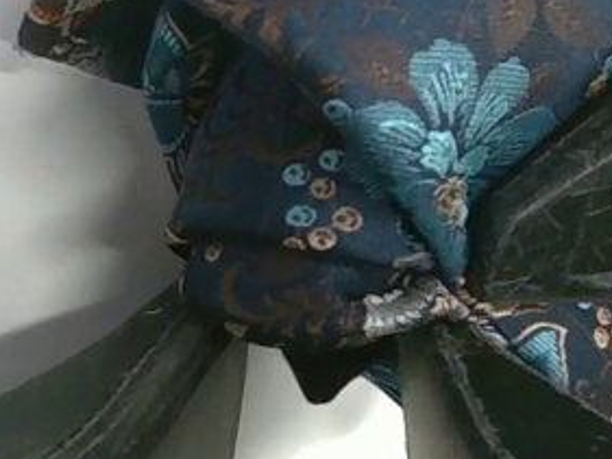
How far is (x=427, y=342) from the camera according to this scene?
0.354ft

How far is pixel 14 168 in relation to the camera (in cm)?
12.4

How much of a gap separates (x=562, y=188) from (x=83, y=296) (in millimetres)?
68

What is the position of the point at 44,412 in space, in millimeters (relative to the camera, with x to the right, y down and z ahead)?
(-24, 17, 88)

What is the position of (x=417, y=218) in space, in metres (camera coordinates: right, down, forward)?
(0.012, -0.001, 0.104)

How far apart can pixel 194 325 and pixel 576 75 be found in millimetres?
55

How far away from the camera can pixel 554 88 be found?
106 mm

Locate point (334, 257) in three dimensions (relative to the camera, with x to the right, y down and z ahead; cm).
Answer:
(0.3, 0.3, 10.9)

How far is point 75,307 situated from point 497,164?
0.062m

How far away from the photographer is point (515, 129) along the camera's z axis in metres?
0.106

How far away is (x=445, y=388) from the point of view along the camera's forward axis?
95 millimetres

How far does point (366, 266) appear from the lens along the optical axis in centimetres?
10.9

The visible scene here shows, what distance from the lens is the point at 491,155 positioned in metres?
0.106

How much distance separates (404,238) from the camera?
0.107 meters

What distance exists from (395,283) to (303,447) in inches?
2.94

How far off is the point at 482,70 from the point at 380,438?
112 mm

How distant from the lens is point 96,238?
13.5 centimetres

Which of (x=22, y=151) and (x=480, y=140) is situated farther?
(x=22, y=151)
